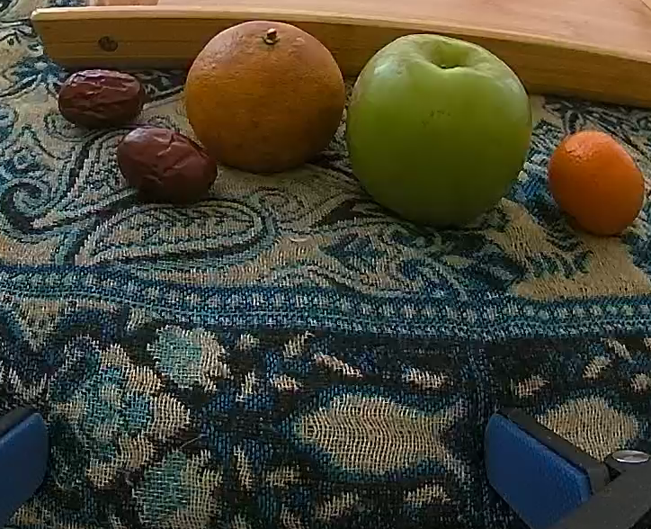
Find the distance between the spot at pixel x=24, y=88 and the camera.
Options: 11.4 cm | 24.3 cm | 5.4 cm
24.3 cm
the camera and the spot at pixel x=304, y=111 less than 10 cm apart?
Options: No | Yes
No
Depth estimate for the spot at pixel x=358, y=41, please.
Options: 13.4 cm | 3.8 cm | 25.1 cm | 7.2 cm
25.1 cm
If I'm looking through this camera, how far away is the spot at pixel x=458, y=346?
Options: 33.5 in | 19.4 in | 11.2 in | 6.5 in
6.5 in
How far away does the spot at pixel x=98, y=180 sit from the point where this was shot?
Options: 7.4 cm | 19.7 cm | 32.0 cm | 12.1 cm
19.7 cm
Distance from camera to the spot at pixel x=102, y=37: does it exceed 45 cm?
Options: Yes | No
No
